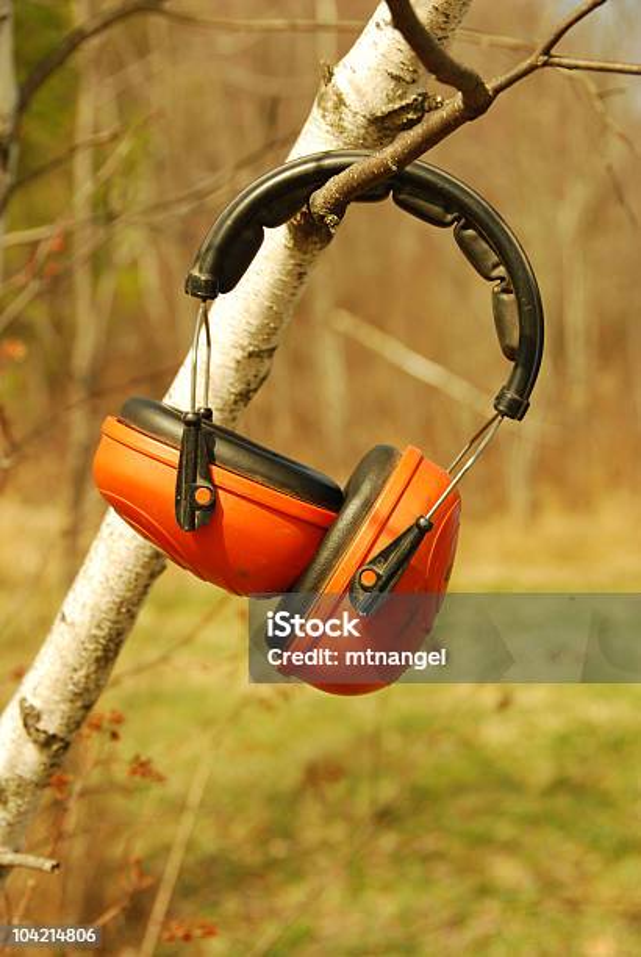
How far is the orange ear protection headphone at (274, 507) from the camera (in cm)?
162.5
